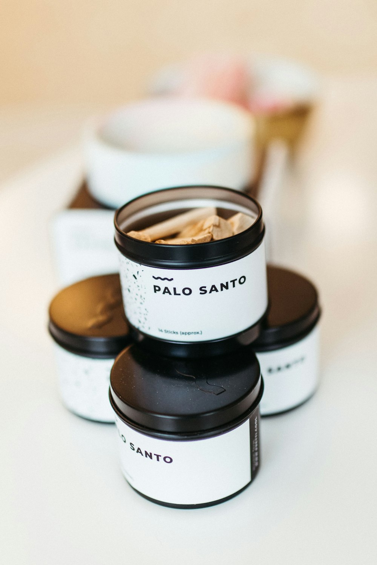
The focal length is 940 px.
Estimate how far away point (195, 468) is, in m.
0.450
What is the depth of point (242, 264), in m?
0.459
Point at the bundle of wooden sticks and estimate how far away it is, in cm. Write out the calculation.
Position in the image: (195, 228)
Endpoints: (128, 235), (255, 219)
Size in pixels = sqrt((255 - 128)^2 + (235 - 219)^2) = 128 px
Physical size: about 6.7 cm
Distance = focal length * physical size / size in pixels = 940 * 6.7 / 128 = 49.2 cm
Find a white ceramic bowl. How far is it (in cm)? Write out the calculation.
Position in the image: (169, 148)
Endpoints: (86, 161), (253, 133)
Size in pixels = sqrt((253 - 86)^2 + (161 - 133)^2) = 169 px
Physical size: about 11.6 cm
Distance = focal length * physical size / size in pixels = 940 * 11.6 / 169 = 64.5 cm
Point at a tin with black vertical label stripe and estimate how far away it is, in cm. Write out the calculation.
Position in the image: (187, 425)
Endpoints: (135, 345), (226, 499)
Size in pixels = sqrt((226 - 135)^2 + (499 - 345)^2) = 179 px
Physical size: about 8.7 cm
Distance = focal length * physical size / size in pixels = 940 * 8.7 / 179 = 45.7 cm
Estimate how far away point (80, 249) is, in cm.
63.2
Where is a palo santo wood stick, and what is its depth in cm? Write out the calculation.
Position in the image: (172, 225)
Endpoints: (131, 236), (215, 209)
Size in pixels = sqrt((215 - 131)^2 + (236 - 209)^2) = 88 px
Physical size: about 4.7 cm
Distance = focal length * physical size / size in pixels = 940 * 4.7 / 88 = 50.2 cm
